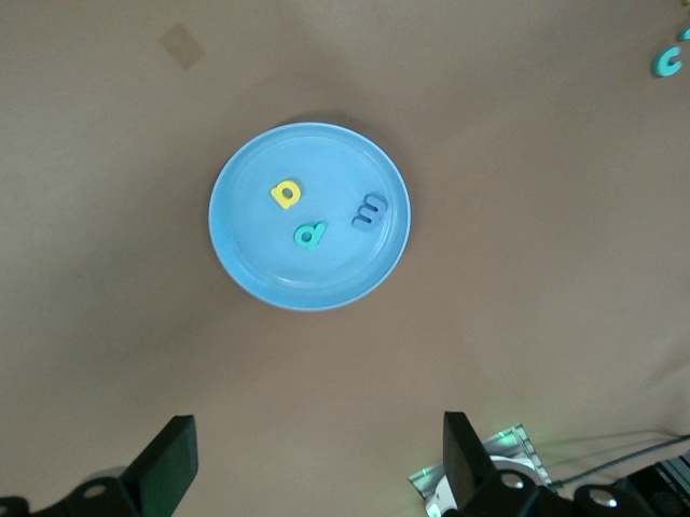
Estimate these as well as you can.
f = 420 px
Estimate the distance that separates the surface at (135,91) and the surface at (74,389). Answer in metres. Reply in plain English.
Going straight from the surface at (135,91) to the surface at (74,389) covers 0.353 meters.
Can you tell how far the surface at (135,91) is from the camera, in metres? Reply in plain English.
The depth of the surface at (135,91) is 0.359 meters.
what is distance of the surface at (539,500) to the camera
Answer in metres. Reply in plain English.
The surface at (539,500) is at a depth of 0.098 meters.
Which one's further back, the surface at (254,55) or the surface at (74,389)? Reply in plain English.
In this photo, of the surface at (254,55) and the surface at (74,389), the more distant one is the surface at (74,389).
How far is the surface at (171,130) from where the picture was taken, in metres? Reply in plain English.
In this image, the depth of the surface at (171,130) is roughly 0.378 meters.
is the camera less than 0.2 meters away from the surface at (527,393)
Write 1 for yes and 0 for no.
0
